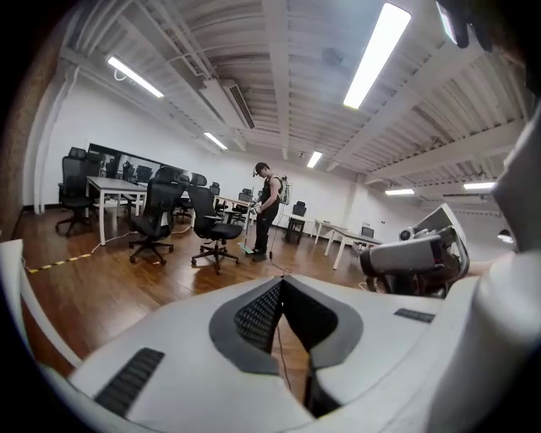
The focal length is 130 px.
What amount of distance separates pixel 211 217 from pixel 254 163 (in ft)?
12.279

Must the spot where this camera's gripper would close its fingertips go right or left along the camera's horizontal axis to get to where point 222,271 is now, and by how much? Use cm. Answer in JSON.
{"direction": "left", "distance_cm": 73.9}

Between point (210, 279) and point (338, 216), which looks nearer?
point (210, 279)

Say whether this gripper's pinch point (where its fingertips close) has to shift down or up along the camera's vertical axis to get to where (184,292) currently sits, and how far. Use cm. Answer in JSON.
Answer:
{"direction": "down", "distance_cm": 70.0}

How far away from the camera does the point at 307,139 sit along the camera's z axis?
349.1 cm

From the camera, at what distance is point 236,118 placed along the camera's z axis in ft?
8.204

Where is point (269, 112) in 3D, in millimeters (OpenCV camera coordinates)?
(-287, -2367, 2613)

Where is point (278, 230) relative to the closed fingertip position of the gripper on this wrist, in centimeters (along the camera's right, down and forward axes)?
(-9.6, 61.3, 435.0)

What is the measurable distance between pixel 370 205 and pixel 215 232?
17.508ft

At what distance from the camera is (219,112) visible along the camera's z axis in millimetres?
2247

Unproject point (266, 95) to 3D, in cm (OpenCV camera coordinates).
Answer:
(-28.9, -232.3, 201.6)

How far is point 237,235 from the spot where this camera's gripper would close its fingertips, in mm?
1557

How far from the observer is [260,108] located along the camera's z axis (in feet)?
8.172

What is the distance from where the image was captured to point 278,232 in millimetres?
4247

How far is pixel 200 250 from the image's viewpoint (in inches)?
66.82

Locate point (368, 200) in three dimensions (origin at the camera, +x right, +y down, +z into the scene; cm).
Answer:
(348.5, -42.2, 450.2)

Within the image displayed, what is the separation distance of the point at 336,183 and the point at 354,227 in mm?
1816

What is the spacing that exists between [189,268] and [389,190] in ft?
20.747

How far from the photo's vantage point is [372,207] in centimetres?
447.9

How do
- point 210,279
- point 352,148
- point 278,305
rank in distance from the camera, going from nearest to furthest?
point 278,305
point 210,279
point 352,148

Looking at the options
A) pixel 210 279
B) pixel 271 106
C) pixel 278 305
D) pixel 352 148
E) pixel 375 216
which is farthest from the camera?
pixel 375 216

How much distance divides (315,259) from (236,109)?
3.631m

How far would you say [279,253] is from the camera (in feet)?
8.274

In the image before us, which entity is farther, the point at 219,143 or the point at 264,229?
the point at 219,143

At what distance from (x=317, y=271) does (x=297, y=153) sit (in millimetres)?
4159

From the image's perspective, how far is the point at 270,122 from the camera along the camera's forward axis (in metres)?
3.008
